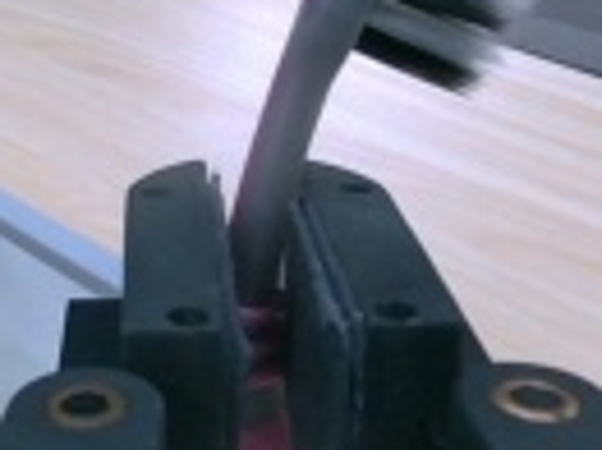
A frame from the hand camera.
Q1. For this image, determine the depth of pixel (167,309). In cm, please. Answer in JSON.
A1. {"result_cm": 8.0}

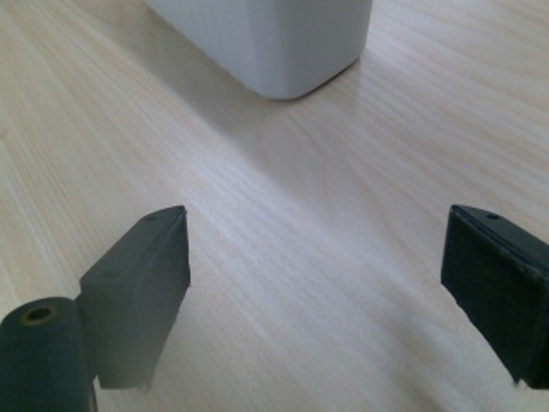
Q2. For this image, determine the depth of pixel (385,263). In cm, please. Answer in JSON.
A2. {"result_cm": 13.8}

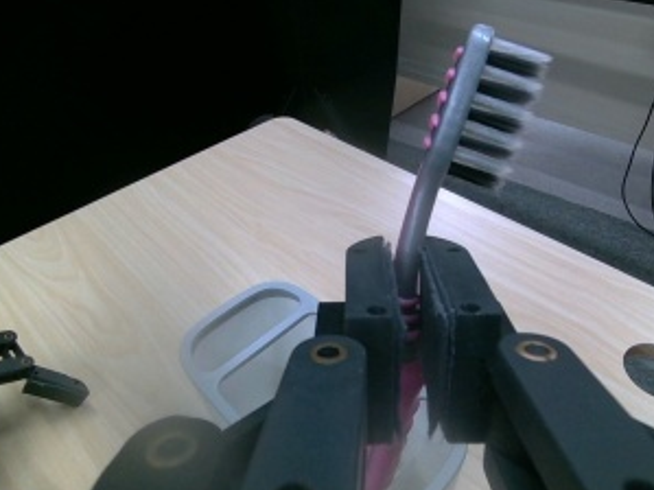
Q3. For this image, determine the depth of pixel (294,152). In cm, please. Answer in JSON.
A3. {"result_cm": 62.6}

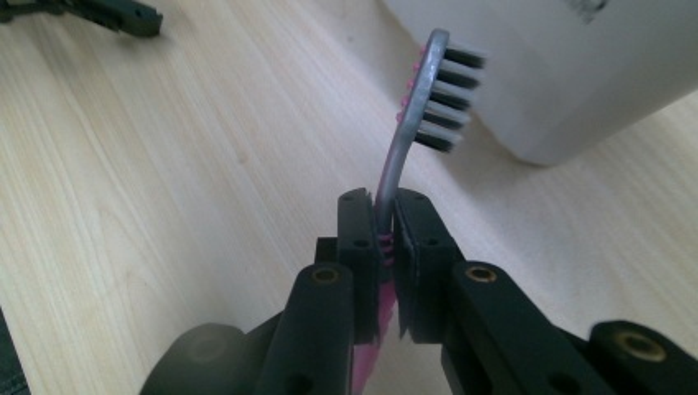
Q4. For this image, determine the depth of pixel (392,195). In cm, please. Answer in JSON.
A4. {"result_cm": 10.5}

